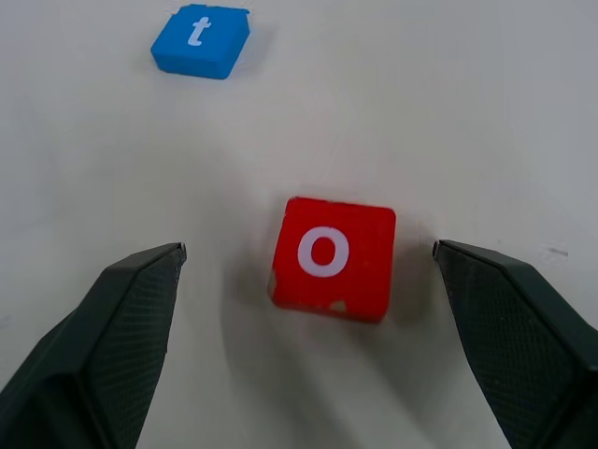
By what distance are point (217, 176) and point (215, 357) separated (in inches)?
2.31

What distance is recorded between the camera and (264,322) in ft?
0.34

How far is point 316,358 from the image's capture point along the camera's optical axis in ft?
0.32

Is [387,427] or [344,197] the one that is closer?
[387,427]

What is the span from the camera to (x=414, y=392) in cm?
9.1

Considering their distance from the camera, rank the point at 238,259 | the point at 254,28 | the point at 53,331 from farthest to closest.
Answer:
the point at 254,28, the point at 238,259, the point at 53,331

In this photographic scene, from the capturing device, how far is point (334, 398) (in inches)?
3.64

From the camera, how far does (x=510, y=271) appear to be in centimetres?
7.3

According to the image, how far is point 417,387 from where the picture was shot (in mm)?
91

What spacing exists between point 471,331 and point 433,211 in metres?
0.04

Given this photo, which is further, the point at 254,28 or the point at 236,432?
the point at 254,28

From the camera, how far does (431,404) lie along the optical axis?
0.09 meters

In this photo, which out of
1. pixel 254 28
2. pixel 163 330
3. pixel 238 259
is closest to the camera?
pixel 163 330

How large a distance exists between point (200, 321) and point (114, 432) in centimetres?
4.4

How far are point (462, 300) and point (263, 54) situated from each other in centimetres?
12.0

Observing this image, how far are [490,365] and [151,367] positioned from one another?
70 mm

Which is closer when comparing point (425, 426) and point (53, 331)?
point (53, 331)

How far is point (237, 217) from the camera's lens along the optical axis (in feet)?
0.39

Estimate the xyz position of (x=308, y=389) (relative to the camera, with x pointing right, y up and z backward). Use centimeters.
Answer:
(0.4, -4.2, -9.4)

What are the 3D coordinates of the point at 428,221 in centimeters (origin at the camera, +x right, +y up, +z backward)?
(4.0, 0.1, -11.1)

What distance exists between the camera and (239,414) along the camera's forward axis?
0.302 ft

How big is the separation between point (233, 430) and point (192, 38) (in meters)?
0.14

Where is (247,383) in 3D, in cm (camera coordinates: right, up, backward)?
(-1.2, -4.2, -9.6)
